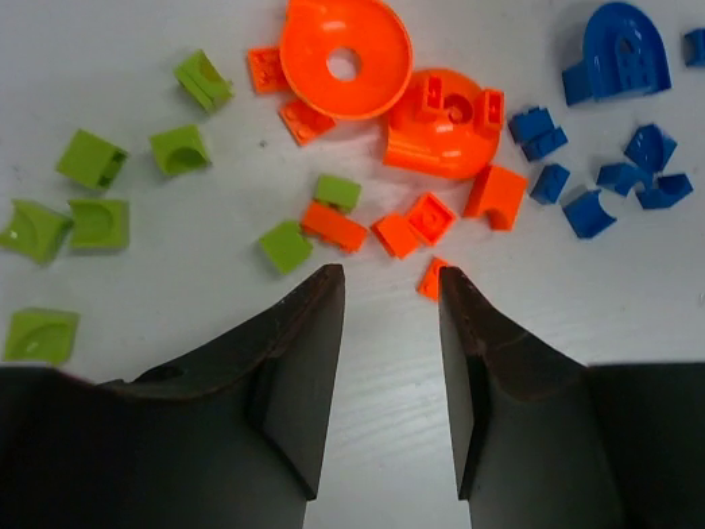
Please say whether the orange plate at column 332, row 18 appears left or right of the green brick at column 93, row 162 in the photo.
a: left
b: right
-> b
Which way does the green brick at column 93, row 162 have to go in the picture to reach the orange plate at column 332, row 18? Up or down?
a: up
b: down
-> a
